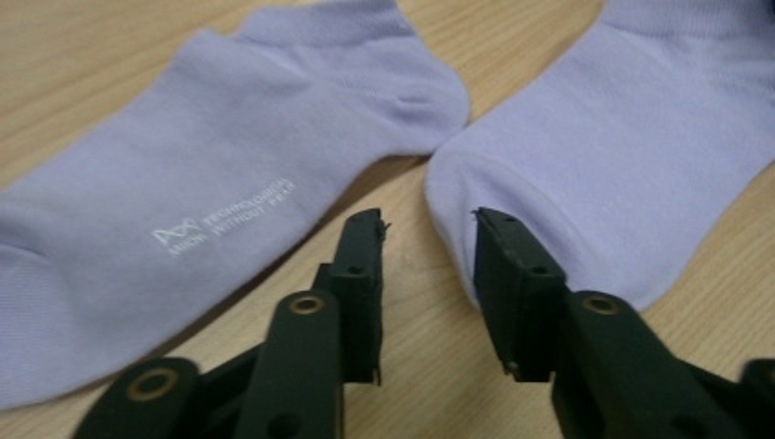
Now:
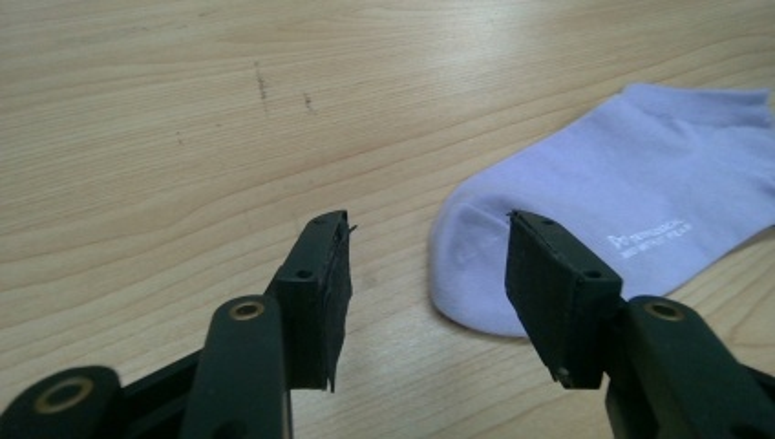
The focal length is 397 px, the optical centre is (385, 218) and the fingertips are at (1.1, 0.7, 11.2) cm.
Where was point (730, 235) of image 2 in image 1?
[328, 186]
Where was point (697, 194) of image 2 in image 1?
[304, 141]
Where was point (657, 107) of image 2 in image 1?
[275, 34]
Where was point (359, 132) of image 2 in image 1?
out of view
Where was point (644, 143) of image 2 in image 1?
[243, 87]
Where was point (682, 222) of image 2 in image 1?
[286, 180]
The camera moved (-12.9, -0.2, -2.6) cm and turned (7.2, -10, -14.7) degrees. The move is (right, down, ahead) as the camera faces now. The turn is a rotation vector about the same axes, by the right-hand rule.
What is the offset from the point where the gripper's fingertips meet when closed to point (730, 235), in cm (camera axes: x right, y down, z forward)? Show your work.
In image 1: (328, 186)
Lens distortion: small
With the camera's turn undone = (328, 186) rotated by (-7.2, 10, 14.7) degrees = (401, 231)
Parallax in x = 401 - 730 = -329 px
Pixels from centre = 401 - 385 = 16 px
Depth = (focal length × move right - pixels from centre × move ahead) / parallax = (397 × (-12.9) - 16 × (-2.6)) / (-329) = (-5121.3 - (-41.6)) / (-329) = -5079.7 / (-329) = 15.4 cm
Right of the camera = (x - centre x) × depth / focal length = (730 - 385) × 15.4 / 397 = 13.4 cm
Down from the camera = (y - centre y) × depth / focal length = (235 - 218) × 15.4 / 397 = 0.7 cm
From the fingertips = (right, down, depth) - fingertips = (13.4, 0.7, 15.4) - (1.1, 0.7, 11.2) = (12.3, 0.0, 4.2) cm
Would closing now pinch that exact spot? no
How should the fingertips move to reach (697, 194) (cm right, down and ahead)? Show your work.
In image 1: (304, 141)
Lens distortion: small
With the camera's turn undone = (304, 141) rotated by (-7.2, 10, 14.7) degrees = (390, 184)
Parallax in x = 390 - 697 = -307 px
Pixels from centre = 390 - 385 = 5 px
Depth = (focal length × move right - pixels from centre × move ahead) / parallax = (397 × (-12.9) - 5 × (-2.6)) / (-307) = (-5121.3 - (-13)) / (-307) = -5108.3 / (-307) = 16.6 cm
Right of the camera ≈ 13.2 cm
Down from the camera ≈ -1.0 cm
From the fingertips = (right, down, depth) - fingertips = (13.2, -1.0, 16.6) - (1.1, 0.7, 11.2) = (12.1, -1.7, 5.4) cm
Would closing now pinch that exact spot? no
